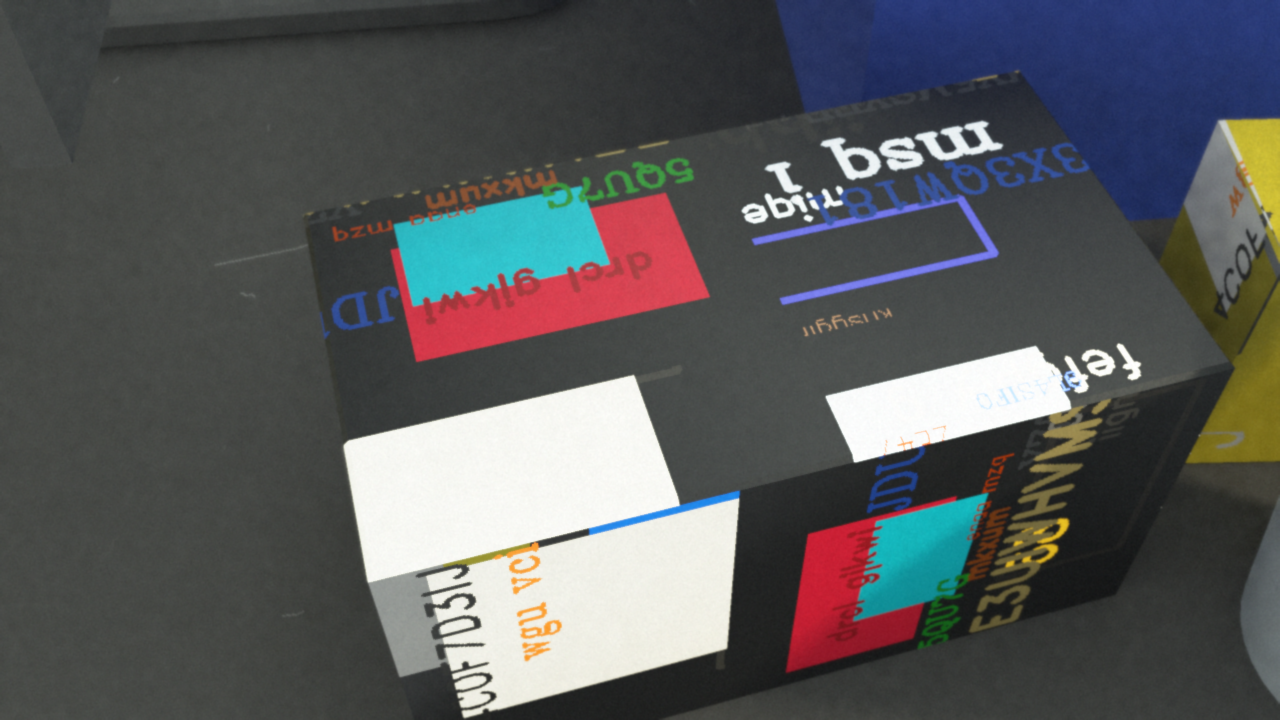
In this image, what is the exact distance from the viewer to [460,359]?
0.197 metres

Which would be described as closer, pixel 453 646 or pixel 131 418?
pixel 453 646

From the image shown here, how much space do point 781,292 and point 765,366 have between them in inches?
0.58

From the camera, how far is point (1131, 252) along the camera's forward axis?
0.209m

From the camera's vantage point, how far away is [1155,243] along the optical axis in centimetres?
30.4

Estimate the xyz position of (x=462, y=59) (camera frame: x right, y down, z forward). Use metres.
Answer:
(-0.046, -0.078, 0.348)

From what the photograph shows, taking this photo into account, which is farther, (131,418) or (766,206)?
(131,418)

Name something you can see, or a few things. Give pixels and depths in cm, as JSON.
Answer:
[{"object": "box", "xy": [751, 403], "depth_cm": 19.2}]

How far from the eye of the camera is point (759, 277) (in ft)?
0.679

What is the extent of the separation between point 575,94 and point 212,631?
16.1 cm

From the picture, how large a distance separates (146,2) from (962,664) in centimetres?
26.0

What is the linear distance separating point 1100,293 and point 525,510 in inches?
3.67

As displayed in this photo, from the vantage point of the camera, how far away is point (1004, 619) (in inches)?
9.51

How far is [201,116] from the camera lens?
0.335 metres

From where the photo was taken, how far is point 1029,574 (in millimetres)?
230

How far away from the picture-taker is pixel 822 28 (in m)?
0.305

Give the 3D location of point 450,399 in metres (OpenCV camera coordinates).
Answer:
(-0.027, 0.006, 0.193)

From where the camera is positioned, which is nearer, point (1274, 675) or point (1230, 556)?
point (1274, 675)
